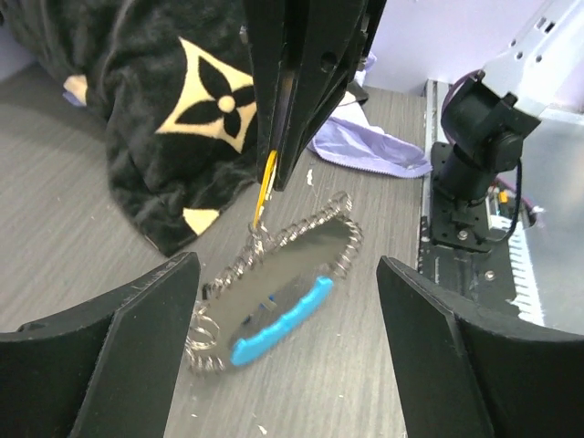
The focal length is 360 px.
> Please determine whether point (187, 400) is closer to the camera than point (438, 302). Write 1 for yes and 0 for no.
0
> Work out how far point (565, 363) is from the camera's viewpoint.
48 mm.
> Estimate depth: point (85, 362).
68 mm.
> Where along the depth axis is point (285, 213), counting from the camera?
444 mm.
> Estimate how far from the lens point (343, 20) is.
150 mm.
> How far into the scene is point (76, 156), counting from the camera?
489 mm.
